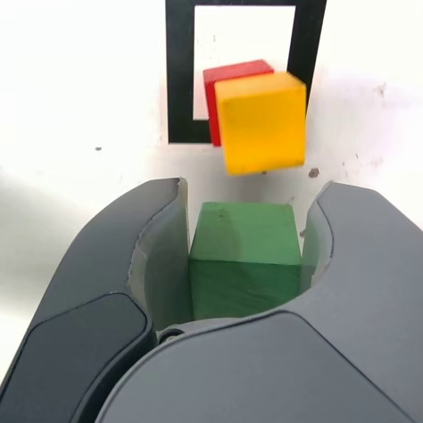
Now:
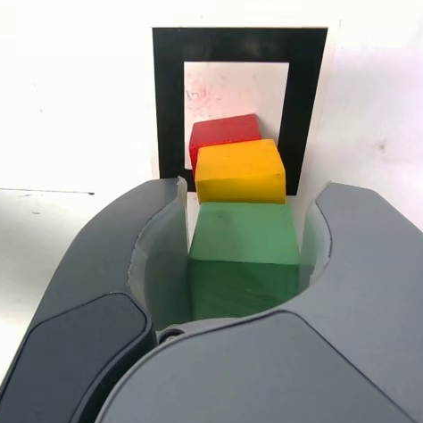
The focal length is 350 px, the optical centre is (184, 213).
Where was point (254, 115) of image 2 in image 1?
[262, 60]
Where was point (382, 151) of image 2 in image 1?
[381, 95]
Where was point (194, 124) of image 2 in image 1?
[204, 71]
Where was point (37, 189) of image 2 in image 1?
[43, 146]
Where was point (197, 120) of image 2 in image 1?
[206, 67]
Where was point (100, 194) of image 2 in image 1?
[106, 150]
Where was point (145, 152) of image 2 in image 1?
[153, 102]
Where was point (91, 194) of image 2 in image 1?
[98, 149]
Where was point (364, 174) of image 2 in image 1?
[365, 120]
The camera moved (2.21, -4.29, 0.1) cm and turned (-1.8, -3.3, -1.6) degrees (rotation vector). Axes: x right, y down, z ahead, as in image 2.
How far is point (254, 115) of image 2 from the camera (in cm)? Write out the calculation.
In image 1: (262, 60)
Lens distortion: small
Corrected for the turn = (262, 60) rotated by (1.8, 3.3, 1.6) degrees = (289, 47)
Parallax in y = 47 - 115 = -68 px
Pixels from centre = 47 - 213 = -166 px
Depth = (focal length · move down - pixels from centre · move ahead) / parallax = (350 · (-4.29) - (-166) · 0.1) / (-68) = (-1501.5 - (-16.6)) / (-68) = -1484.9 / (-68) = 21.8 cm
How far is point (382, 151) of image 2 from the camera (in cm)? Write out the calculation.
In image 1: (381, 95)
Lens distortion: small
Corrected for the turn = (381, 95) rotated by (1.8, 3.3, 1.6) degrees = (414, 84)
Parallax in y = 84 - 151 = -67 px
Pixels from centre = 84 - 213 = -129 px
Depth = (focal length · move down - pixels from centre · move ahead) / parallax = (350 · (-4.29) - (-129) · 0.1) / (-67) = (-1501.5 - (-12.9)) / (-67) = -1488.6 / (-67) = 22.2 cm
